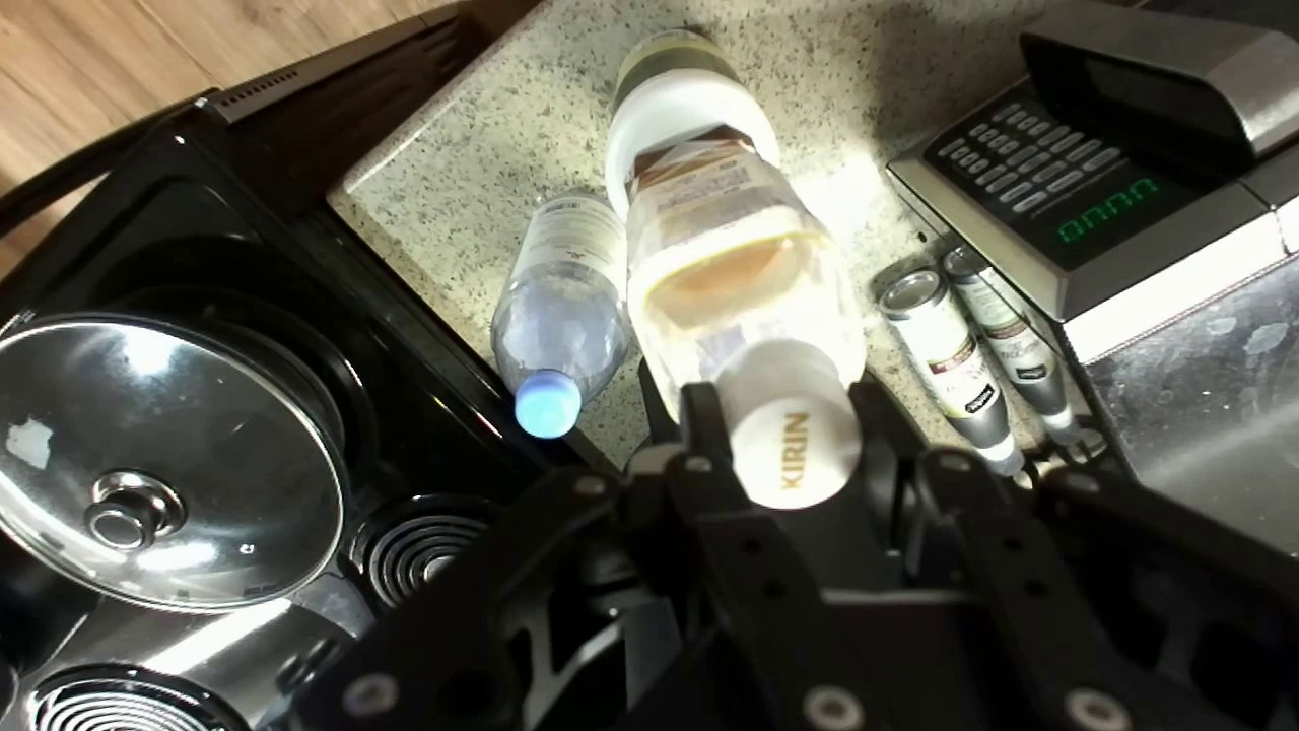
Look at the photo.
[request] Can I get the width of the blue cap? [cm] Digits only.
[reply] 3.2
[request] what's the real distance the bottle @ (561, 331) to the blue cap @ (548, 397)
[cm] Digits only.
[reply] 5.2
